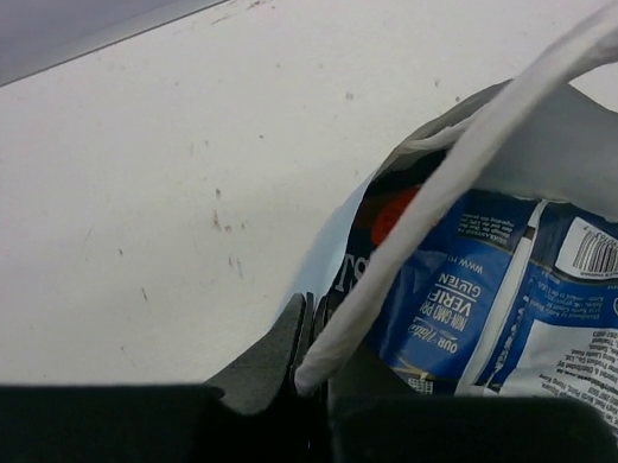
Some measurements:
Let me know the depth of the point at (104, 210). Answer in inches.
Approx. 18.3 inches
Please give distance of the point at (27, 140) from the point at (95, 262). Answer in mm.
Approx. 155 millimeters
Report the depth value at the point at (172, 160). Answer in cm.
Approx. 47.3 centimeters
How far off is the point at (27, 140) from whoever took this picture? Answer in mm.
Approx. 493 millimeters
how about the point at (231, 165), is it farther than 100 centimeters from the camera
Nope
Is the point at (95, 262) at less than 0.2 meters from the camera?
Nope
